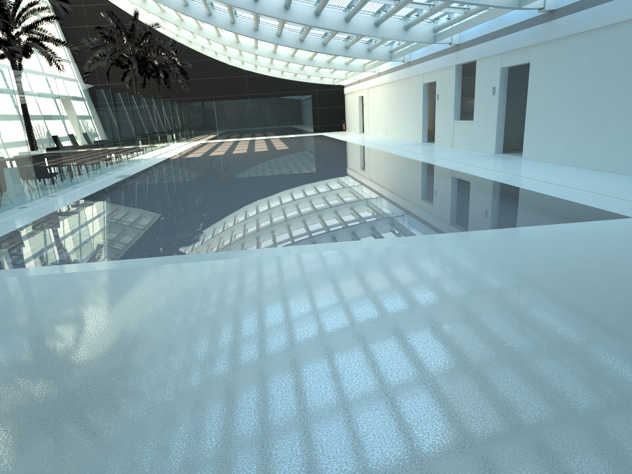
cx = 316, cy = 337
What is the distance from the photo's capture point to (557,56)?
12002 millimetres

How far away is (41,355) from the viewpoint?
3657 millimetres

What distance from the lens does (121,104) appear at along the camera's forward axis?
2051cm

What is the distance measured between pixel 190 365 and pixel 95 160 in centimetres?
1559

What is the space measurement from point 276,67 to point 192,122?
8.62 metres

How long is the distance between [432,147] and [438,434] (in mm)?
19247

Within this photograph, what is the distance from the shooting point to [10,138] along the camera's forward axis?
11.0 metres

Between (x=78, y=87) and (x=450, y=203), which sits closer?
(x=450, y=203)

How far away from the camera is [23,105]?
11.8 meters

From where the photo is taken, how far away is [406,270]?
504cm

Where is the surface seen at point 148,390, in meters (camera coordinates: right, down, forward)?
(-0.96, 0.31, 3.08)

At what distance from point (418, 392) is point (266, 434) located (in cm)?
85

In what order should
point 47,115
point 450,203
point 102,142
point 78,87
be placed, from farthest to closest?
point 102,142
point 78,87
point 47,115
point 450,203

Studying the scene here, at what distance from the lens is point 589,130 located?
437 inches

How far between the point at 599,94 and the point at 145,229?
9165 millimetres

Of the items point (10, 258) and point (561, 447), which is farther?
point (10, 258)

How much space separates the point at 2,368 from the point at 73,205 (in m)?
8.68

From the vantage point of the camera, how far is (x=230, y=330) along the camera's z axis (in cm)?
388

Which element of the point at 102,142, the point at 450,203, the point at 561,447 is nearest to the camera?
the point at 561,447

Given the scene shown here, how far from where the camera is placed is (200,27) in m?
26.7

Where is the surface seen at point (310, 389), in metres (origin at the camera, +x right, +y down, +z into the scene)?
(-0.03, 0.29, 2.98)

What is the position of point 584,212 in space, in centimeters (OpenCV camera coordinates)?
(363, -168, 728)

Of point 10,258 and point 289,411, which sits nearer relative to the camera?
point 289,411
